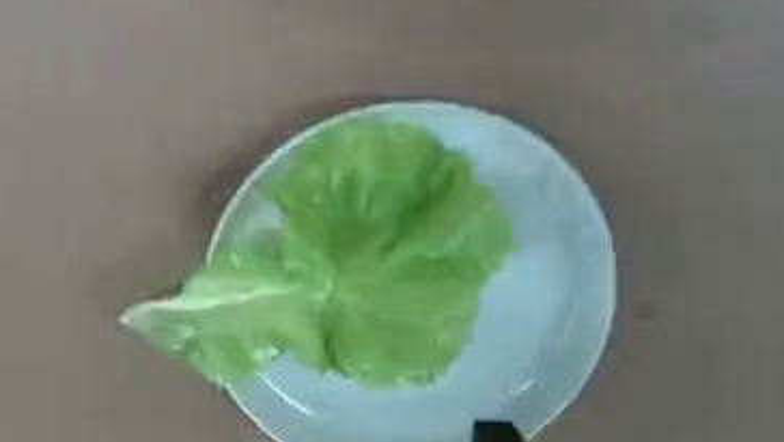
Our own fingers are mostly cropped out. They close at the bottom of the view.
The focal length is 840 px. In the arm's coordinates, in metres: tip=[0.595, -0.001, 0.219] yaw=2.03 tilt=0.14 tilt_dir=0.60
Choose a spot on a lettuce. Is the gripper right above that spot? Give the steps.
Lettuce: at (367, 257)
Where the gripper would land: (254, 150)
Error right in the image ≈ 0.048 m
Error up in the image ≈ -0.045 m
Image right, in the arm's axes = (cos(yaw), sin(yaw)) = (cos(2.03), sin(2.03)) = (-0.443, 0.896)
Image up, in the arm's axes = (-sin(yaw), cos(yaw)) = (-0.896, -0.443)
Move = error right · image right + error up · image up = 0.048 · (-0.443, 0.896) + (-0.045) · (-0.896, -0.443) = (0.019, 0.063) m
Goal = tip + move = (0.595, -0.001) + (0.019, 0.063) = (0.614, 0.062) m
Distance to move = √(0.019² + 0.063²) = 0.066 m
Lined up (within 0.02 m)? 0.066 ≥ 0.02, so no
